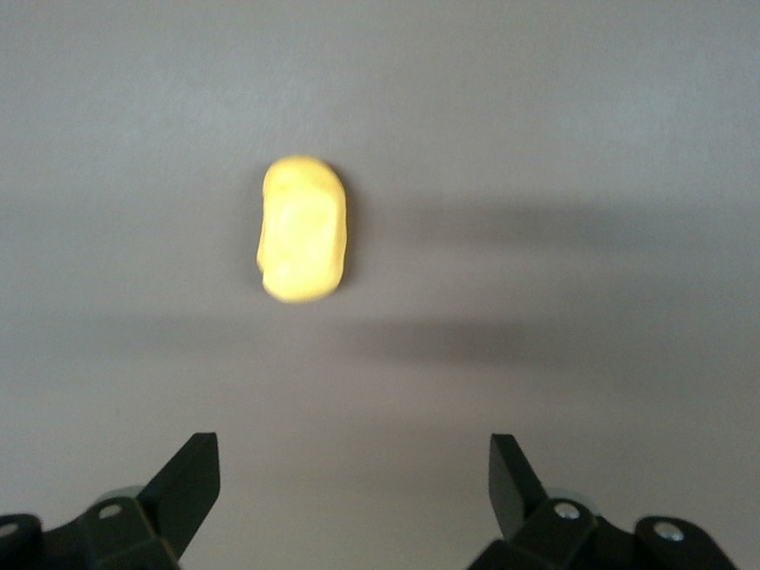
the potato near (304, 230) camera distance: 10.9 inches.
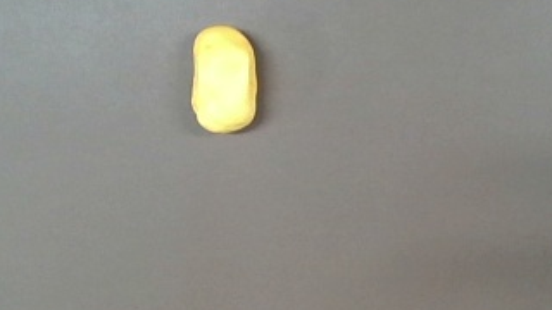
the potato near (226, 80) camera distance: 22.7 inches.
